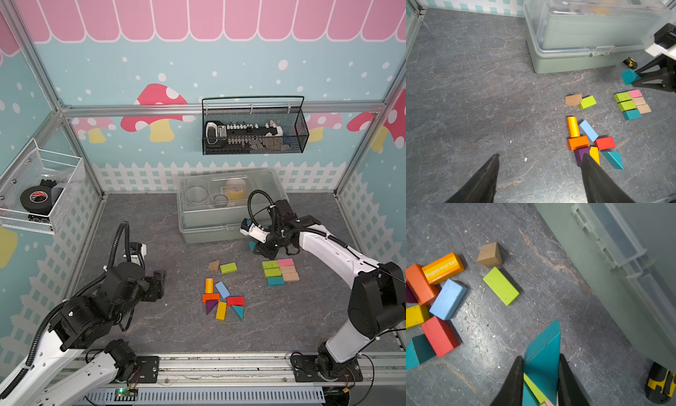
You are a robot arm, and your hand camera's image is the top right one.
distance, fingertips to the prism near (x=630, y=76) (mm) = 370
